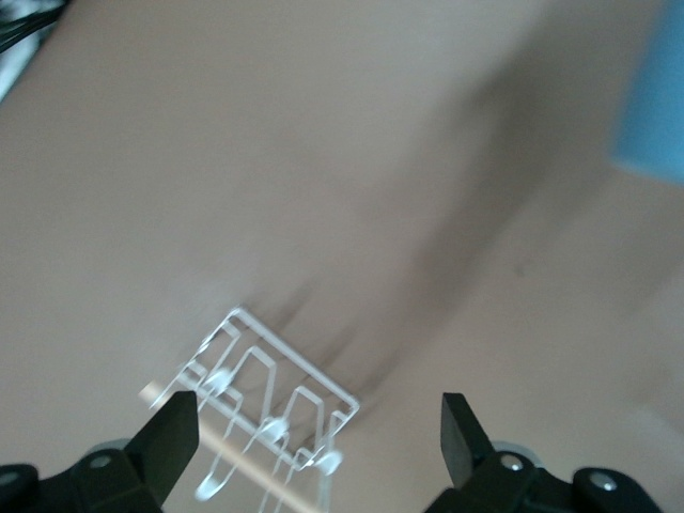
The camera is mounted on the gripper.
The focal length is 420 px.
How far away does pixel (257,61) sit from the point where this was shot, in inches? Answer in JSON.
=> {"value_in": 20.9}
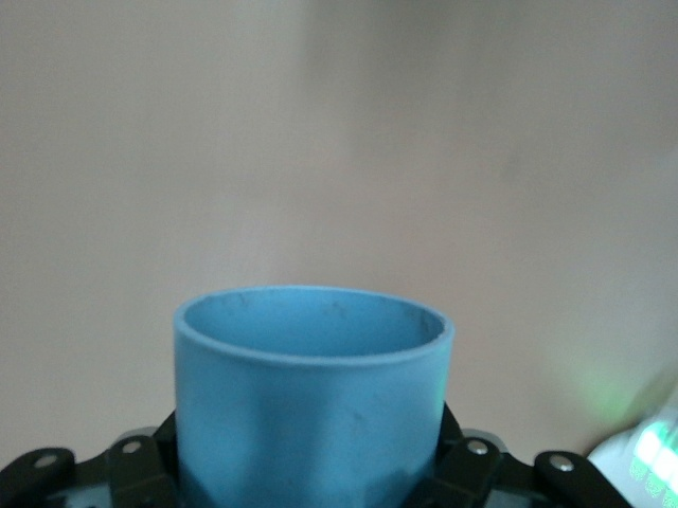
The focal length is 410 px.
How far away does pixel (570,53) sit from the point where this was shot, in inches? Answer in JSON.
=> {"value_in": 15.2}
